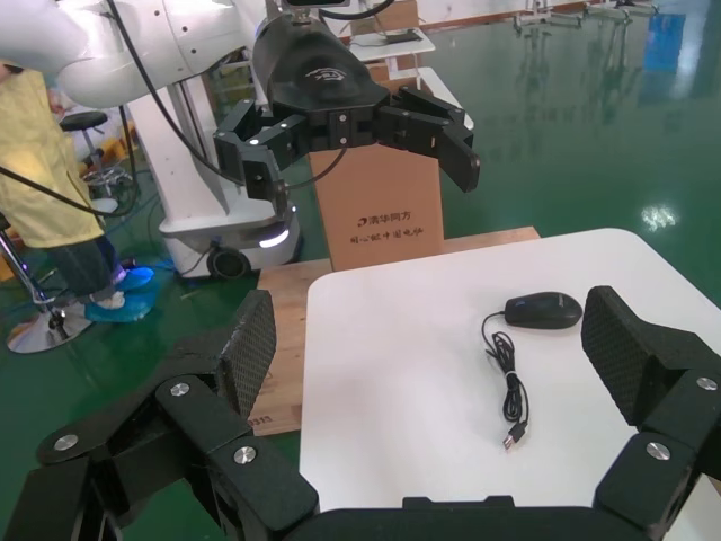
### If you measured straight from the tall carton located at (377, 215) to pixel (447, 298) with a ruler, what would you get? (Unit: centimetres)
85.1 centimetres.

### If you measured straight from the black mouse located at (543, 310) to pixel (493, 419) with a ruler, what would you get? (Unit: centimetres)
18.6 centimetres.

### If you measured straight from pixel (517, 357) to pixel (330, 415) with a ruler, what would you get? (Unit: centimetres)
24.9 centimetres.

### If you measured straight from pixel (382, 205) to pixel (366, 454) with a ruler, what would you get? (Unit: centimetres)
108.7 centimetres.

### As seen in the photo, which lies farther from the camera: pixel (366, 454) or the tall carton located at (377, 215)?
The tall carton located at (377, 215).

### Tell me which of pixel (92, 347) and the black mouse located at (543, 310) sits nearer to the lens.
The black mouse located at (543, 310).

